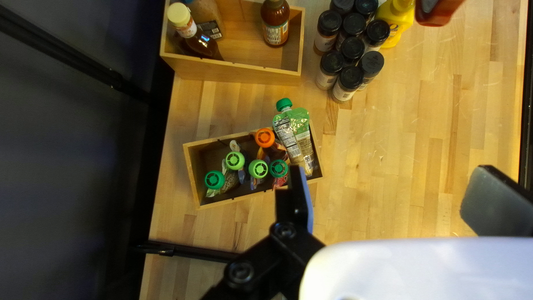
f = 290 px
Prompt: Scanning the photo from its left edge to its right, does the centre come before or after the yellow bottle located at [396, 22]? Return JSON.
Response: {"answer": "before"}

Prompt: If the black-capped spice jars were pushed a little toward the right edge of the frame, would it get farther from the centre? Return JSON.
Response: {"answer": "yes"}

Prompt: To centre the black-capped spice jars in the photo, should the camera be panned left or right? Return JSON.
Response: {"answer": "right"}

